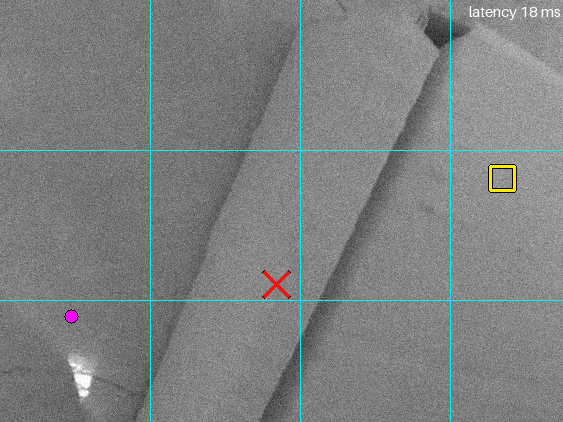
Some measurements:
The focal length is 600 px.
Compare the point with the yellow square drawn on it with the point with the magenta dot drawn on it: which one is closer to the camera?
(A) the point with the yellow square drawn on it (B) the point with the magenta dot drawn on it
A
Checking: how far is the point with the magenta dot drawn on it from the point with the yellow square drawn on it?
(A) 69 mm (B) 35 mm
A
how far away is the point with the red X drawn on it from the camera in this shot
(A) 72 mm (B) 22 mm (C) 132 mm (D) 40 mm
A
